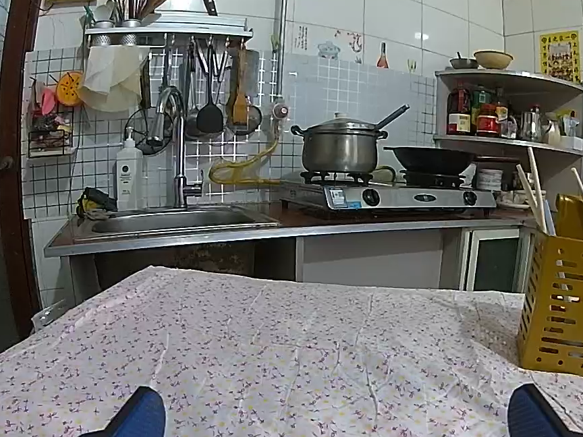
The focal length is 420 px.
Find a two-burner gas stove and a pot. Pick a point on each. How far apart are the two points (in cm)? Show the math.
Two-burner gas stove: at (324, 192), depth ≈ 113.3 cm
Pot: at (339, 143), depth ≈ 123.8 cm
Difference across the image ≈ 18.1 cm
Depth difference = 123.8 - 113.3 = 10.5 cm
Distance = sqrt(difference across the image^2 + depth difference^2) = sqrt(18.1^2 + 10.5^2) = 20.9 cm
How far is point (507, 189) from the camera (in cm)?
198.0
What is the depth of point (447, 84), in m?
1.837
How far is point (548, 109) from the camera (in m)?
1.760
